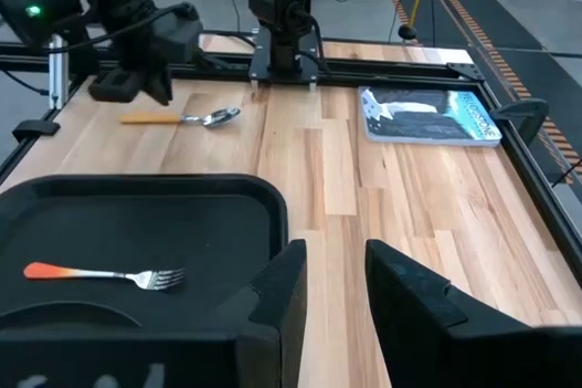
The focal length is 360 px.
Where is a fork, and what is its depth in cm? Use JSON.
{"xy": [150, 279], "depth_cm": 37.7}
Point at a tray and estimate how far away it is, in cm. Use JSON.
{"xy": [108, 222], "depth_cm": 42.7}
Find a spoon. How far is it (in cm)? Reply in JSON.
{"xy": [219, 117], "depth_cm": 56.9}
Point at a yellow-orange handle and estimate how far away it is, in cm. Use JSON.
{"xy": [138, 117], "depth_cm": 57.1}
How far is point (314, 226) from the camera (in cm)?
44.7
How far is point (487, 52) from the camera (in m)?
2.735
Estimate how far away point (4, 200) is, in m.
0.422
